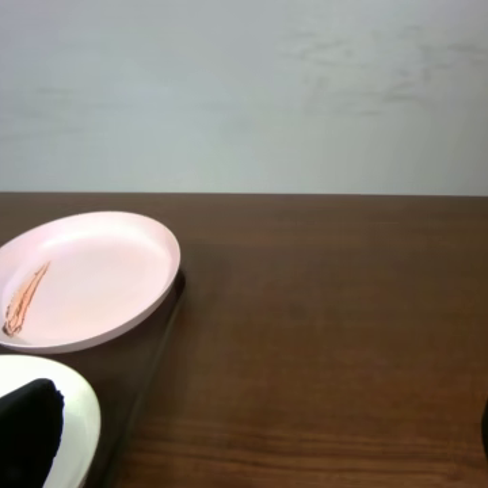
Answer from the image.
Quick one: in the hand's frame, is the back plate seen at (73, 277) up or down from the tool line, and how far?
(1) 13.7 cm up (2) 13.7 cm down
2
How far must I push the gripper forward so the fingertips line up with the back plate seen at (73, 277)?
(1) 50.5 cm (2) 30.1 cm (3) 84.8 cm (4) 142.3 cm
2
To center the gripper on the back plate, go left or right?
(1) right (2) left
2
